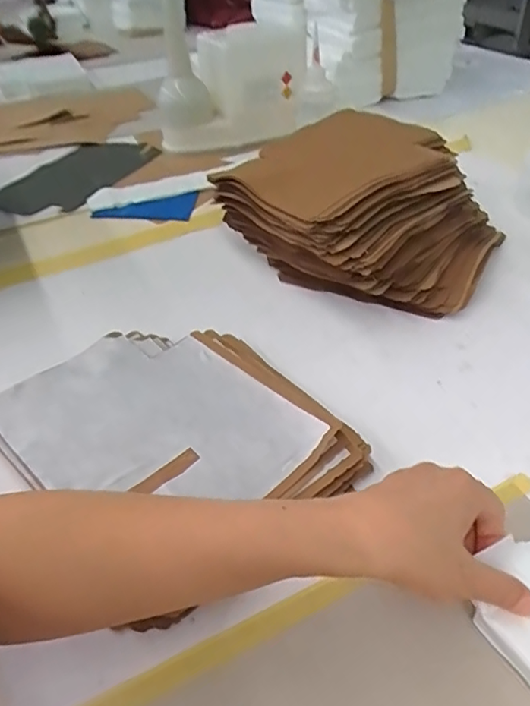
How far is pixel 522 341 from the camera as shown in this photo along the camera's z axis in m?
0.531

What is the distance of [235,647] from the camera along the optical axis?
0.334 m

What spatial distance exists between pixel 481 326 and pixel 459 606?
0.981 ft

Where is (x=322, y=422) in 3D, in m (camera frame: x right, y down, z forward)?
(0.044, 0.053, 0.416)

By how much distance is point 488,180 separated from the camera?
2.797ft

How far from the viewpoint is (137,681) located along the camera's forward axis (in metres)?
0.318

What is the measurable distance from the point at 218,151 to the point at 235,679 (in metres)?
0.823

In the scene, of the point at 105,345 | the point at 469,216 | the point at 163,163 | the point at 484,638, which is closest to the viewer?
the point at 484,638

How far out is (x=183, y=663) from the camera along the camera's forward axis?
324mm

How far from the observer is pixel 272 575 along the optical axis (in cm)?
28.4

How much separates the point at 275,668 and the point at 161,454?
0.561 ft

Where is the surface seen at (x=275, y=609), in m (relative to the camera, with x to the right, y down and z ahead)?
(0.007, 0.164, 0.349)

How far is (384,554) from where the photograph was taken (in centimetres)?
27.7

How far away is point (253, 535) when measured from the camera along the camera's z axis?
0.909 ft

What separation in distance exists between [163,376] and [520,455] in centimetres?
30.4

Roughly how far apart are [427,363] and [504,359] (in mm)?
74

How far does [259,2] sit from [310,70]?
422mm

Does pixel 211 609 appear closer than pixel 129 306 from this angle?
Yes

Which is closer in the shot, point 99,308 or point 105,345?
point 105,345

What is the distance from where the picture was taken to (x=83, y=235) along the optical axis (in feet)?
2.485

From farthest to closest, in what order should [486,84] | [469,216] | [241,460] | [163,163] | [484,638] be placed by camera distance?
[486,84], [163,163], [469,216], [241,460], [484,638]

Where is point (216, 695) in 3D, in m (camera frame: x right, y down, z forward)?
(-0.028, 0.199, 0.317)

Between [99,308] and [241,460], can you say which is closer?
[241,460]
